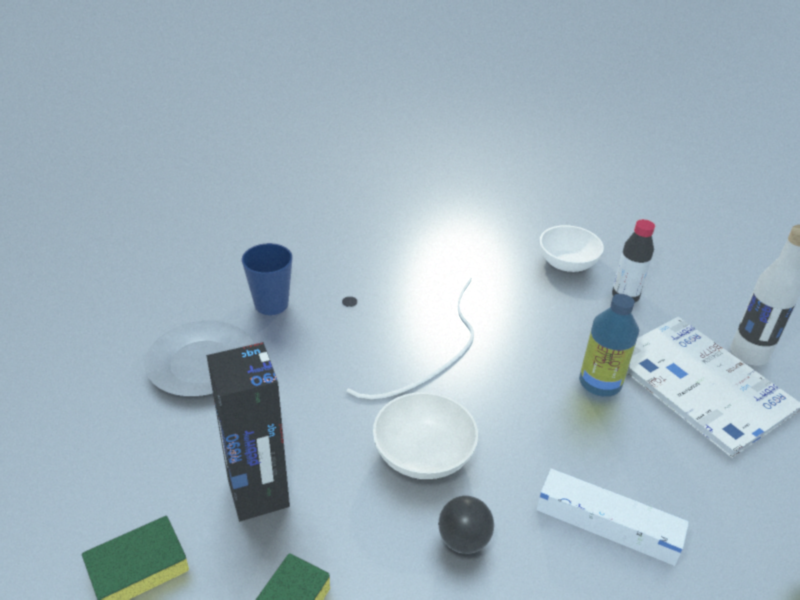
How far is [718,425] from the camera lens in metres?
1.100

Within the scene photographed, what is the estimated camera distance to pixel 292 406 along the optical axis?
1.120 metres

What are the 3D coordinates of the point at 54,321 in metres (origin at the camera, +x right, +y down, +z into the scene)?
(-0.542, 0.034, 1.239)

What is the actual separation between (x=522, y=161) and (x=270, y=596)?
3.576ft

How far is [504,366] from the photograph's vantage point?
1.195 m

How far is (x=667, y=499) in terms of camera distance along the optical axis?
1019 millimetres

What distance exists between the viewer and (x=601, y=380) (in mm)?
1135

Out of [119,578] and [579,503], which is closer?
[119,578]

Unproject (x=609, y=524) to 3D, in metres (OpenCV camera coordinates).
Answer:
(0.253, 0.271, 0.953)

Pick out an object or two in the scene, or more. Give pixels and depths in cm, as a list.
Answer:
- box [250, 429]: 87.6 cm
- cup [268, 284]: 121.5 cm

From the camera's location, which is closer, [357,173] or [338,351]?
[338,351]

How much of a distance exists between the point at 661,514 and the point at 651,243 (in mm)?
467

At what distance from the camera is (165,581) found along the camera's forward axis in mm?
905

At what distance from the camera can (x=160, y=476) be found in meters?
1.020

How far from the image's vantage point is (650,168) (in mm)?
1664

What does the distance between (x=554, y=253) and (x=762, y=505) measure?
0.561 meters

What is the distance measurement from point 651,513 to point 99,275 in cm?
94.1

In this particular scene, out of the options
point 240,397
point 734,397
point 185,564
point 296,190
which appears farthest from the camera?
point 296,190
